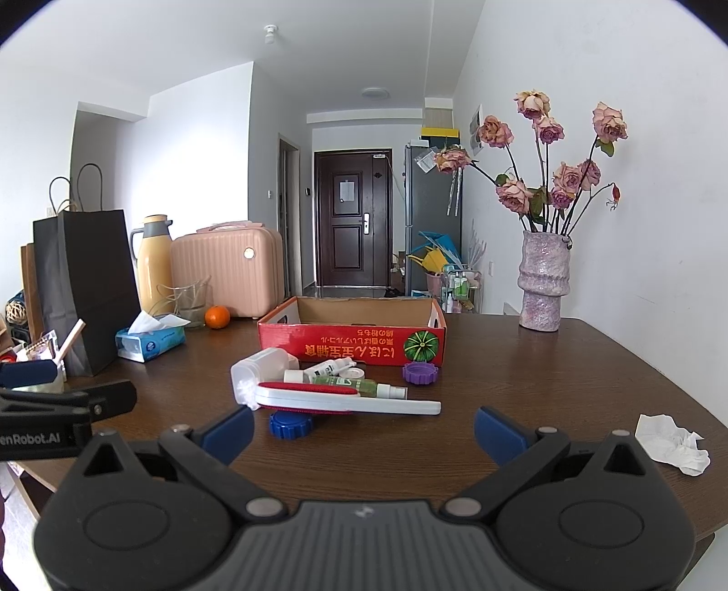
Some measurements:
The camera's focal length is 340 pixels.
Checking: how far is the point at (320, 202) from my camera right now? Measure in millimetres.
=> approx. 4894 millimetres
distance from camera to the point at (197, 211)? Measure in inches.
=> approx. 113 inches
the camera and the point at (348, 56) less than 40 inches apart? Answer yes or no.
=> no
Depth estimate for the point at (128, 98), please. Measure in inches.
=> approx. 89 inches
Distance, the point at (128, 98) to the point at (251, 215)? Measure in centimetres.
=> approx. 207 centimetres
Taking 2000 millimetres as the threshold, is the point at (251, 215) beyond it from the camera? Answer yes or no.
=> yes
